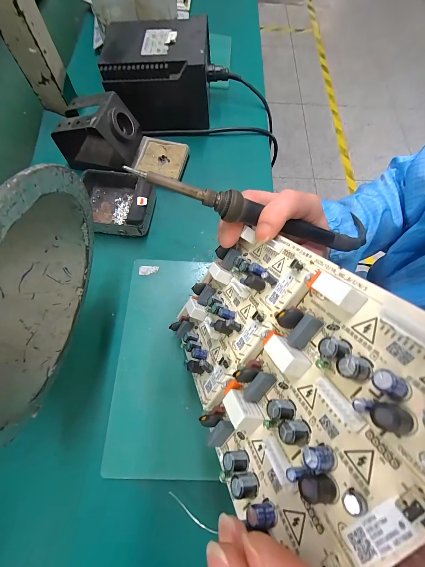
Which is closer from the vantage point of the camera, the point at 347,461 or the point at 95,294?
the point at 347,461

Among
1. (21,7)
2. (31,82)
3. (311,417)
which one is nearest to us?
(311,417)

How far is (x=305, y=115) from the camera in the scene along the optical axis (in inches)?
56.79

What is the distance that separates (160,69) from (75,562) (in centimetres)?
71.9

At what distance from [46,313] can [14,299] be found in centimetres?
2.7

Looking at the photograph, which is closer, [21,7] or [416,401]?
[416,401]

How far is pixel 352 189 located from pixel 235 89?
1.153 meters

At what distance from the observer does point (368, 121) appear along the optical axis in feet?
4.615

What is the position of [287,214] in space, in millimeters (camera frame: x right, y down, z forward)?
(54, -50, 171)

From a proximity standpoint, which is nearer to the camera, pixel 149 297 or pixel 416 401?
pixel 416 401

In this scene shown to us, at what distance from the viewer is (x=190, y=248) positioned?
0.306 metres

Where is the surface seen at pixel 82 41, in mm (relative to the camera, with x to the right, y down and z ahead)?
(-276, -515, 504)

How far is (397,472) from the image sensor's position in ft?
0.274

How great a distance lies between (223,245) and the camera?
0.199 meters

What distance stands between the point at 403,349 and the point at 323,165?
145.3cm

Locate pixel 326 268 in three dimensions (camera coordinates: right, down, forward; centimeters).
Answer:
(6.6, -0.9, 13.7)

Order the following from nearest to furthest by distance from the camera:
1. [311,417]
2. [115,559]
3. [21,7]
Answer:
[311,417]
[21,7]
[115,559]

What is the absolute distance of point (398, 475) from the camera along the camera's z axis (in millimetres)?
83

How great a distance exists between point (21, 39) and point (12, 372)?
375 millimetres

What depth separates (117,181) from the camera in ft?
1.050

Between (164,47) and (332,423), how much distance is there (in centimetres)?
43.5

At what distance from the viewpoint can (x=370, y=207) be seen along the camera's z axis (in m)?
0.284

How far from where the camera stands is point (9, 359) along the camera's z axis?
186mm
